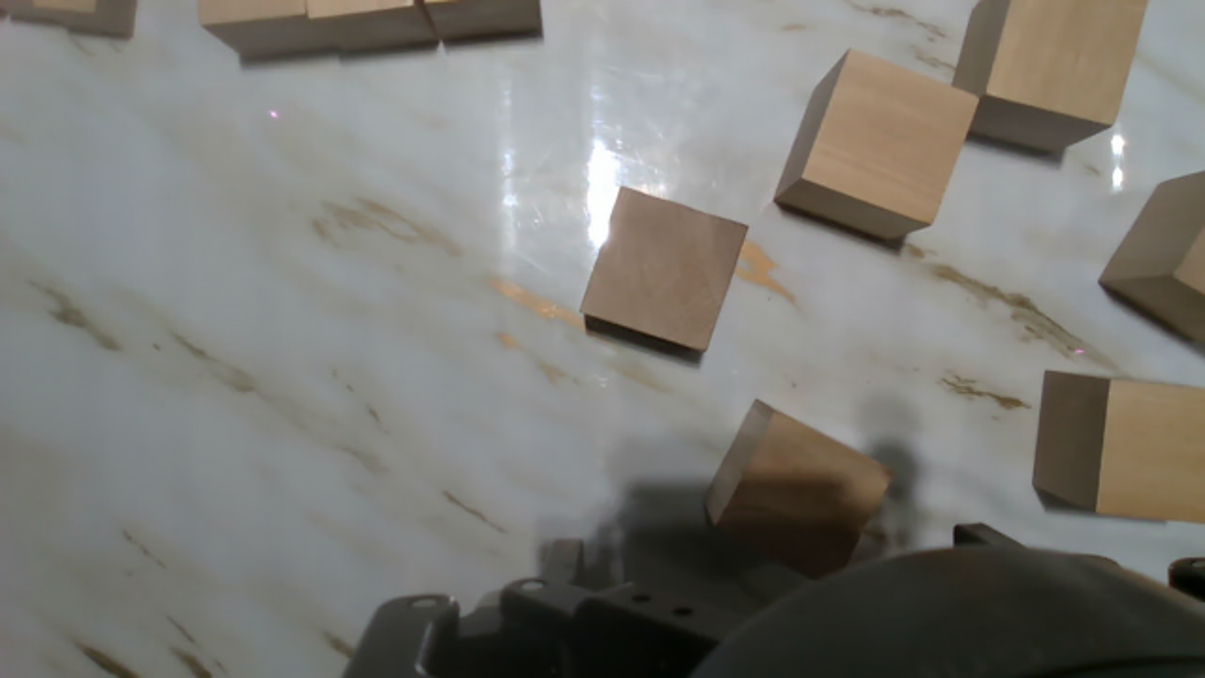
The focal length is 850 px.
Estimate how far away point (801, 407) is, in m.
0.427
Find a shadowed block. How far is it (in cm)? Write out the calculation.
Position in the image: (797, 490)
Edges: (764, 553), (825, 436)
Size in pixels = √((825 - 764)² + (553 - 436)²) = 132 px
Actual size ≈ 5.7 cm
Distance from the camera = focal length × actual size / size in pixels = 850 × 5.7 / 132 = 36.7 cm
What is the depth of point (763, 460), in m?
0.367
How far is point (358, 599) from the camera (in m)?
0.429
